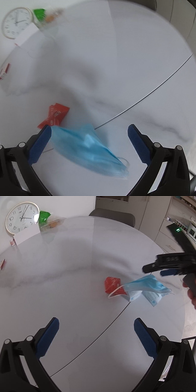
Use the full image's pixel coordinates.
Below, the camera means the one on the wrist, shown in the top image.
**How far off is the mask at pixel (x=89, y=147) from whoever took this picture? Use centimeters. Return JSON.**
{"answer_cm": 9.8}

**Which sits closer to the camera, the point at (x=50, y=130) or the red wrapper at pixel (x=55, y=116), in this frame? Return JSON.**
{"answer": "point at (x=50, y=130)"}

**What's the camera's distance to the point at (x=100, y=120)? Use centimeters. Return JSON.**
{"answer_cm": 17.1}

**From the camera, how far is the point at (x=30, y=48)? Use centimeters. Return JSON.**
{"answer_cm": 32.8}

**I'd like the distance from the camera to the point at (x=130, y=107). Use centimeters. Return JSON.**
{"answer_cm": 16.7}

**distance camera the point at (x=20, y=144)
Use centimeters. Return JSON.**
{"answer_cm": 5.2}

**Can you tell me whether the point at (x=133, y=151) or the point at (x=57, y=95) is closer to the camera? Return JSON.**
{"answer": "point at (x=133, y=151)"}

